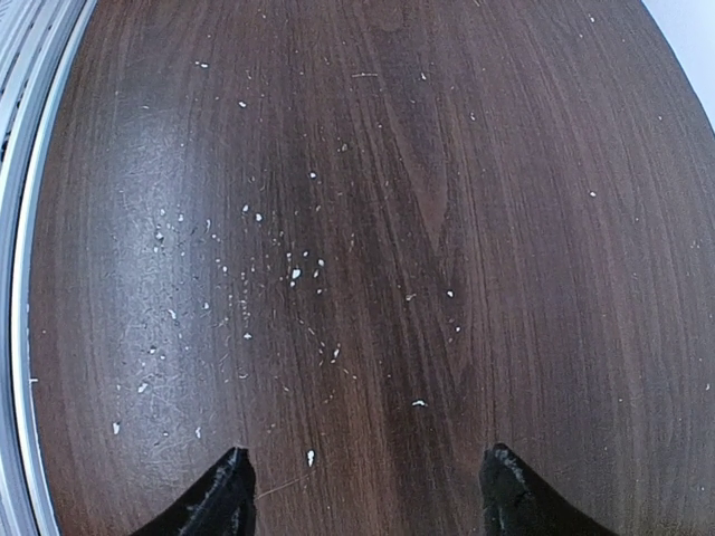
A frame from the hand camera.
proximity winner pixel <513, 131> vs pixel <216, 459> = pixel <216, 459>
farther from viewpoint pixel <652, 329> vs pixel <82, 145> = pixel <652, 329>
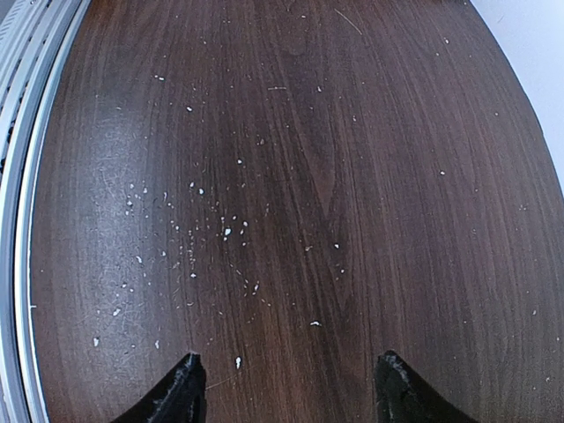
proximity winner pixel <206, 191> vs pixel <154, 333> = pixel <154, 333>
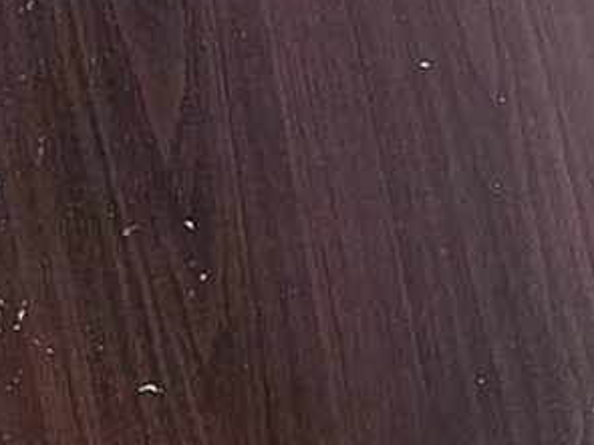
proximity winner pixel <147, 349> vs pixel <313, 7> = pixel <147, 349>
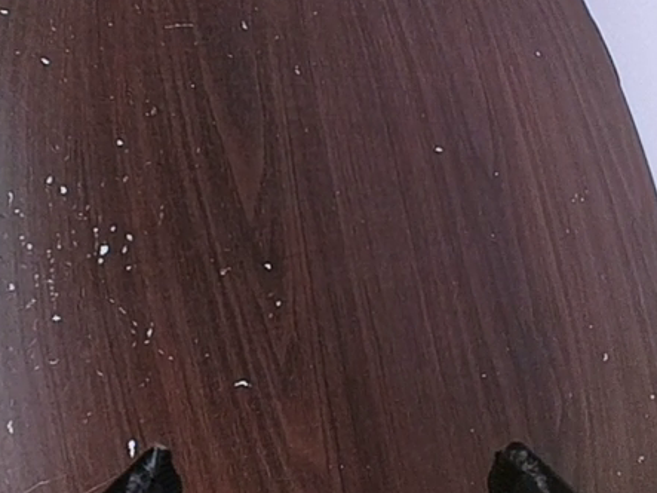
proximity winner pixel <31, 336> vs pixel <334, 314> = pixel <31, 336>
